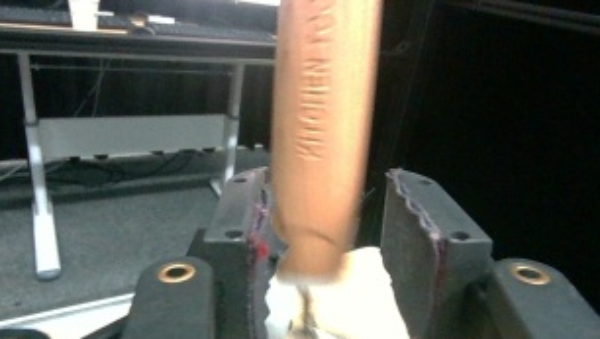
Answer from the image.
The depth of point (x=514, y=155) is 3.9 feet.
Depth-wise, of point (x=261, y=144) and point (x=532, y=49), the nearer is point (x=532, y=49).
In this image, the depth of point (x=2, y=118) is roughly 5.6 feet.
